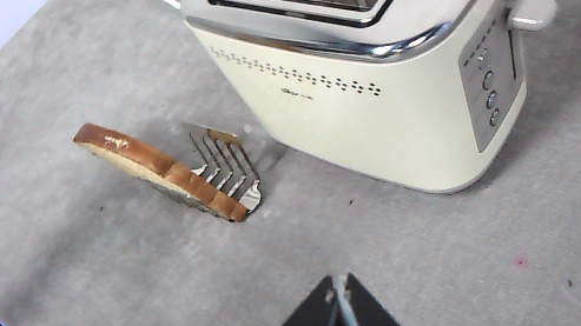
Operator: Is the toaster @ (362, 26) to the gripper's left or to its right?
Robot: right
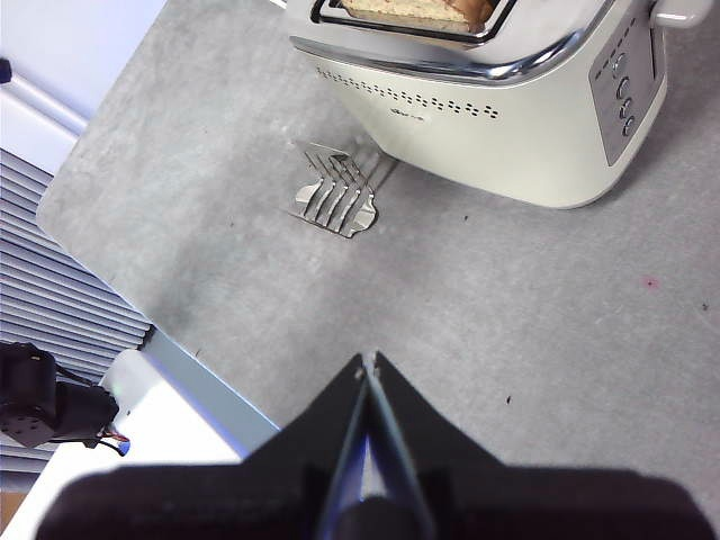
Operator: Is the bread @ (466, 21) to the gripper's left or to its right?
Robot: right
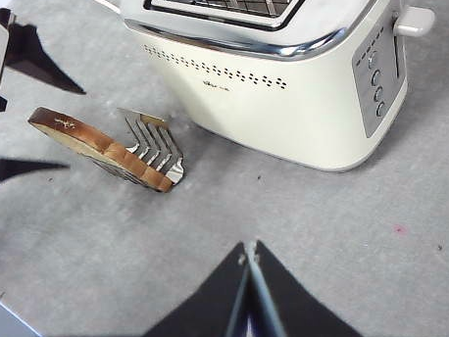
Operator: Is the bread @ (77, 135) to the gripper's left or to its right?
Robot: left
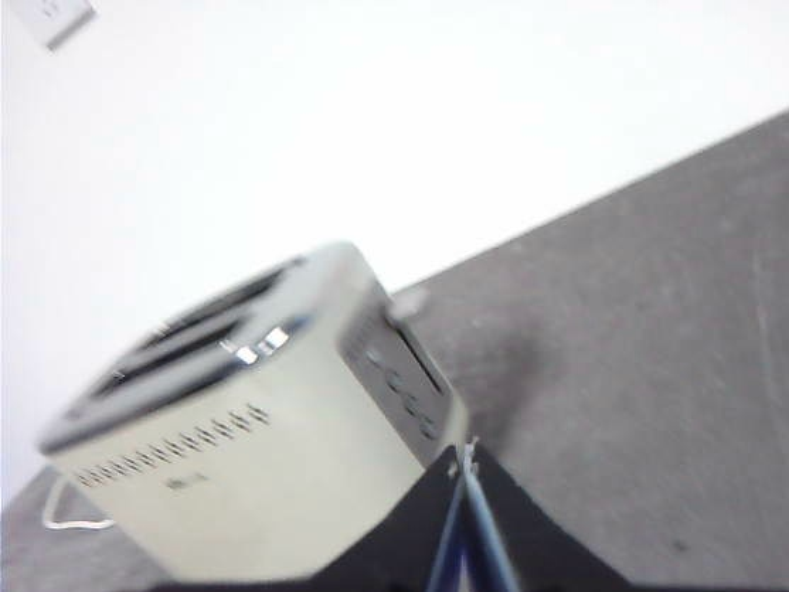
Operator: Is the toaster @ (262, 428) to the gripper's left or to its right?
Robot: left
